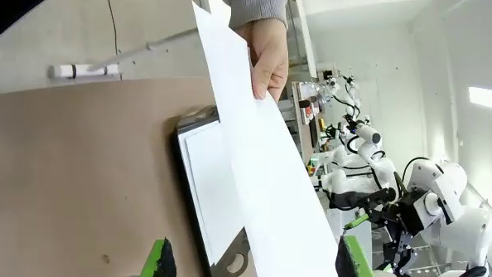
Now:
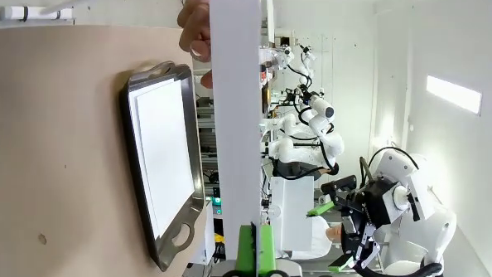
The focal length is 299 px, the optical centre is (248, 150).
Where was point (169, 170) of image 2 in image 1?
[221, 203]
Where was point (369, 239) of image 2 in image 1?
[406, 247]
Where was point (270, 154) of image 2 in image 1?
[324, 187]
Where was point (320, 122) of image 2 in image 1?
[368, 149]
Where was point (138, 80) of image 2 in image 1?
[186, 124]
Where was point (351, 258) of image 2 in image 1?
[389, 265]
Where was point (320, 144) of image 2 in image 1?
[372, 171]
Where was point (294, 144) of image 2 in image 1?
[347, 175]
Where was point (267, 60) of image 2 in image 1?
[312, 95]
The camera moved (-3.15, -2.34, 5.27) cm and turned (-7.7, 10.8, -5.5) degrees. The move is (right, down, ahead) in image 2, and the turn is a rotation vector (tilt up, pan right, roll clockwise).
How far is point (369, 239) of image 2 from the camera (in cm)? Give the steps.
Match in image 1: (406, 247)
Lens distortion: too large to triangulate
Estimated depth ≈ 45.1 cm
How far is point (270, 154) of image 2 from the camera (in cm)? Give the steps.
Match in image 1: (324, 187)
Lens distortion: small
With the camera's turn undone = (324, 187) rotated by (7.7, -10.8, 5.5) degrees = (264, 150)
Parallax in x = 264 - 270 = -6 px, too small to triangulate
Estimated depth ≈ 228.3 cm
